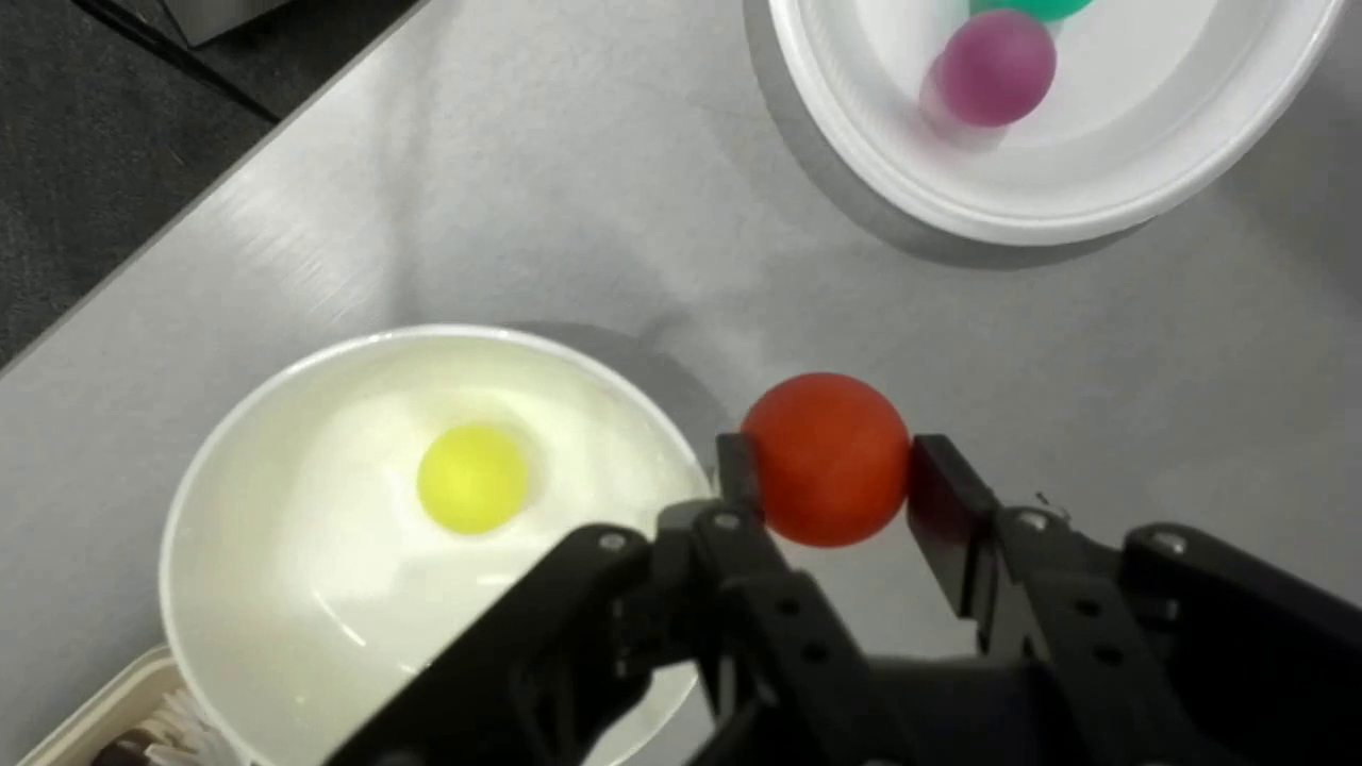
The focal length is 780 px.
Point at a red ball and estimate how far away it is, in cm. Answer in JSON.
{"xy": [825, 429], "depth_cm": 16.5}
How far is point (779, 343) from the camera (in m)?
0.322
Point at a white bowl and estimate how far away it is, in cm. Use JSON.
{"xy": [324, 588], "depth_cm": 29.8}
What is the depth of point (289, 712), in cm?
27.5
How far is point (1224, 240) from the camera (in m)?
0.335
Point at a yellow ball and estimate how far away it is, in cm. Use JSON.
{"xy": [475, 471], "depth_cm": 27.7}
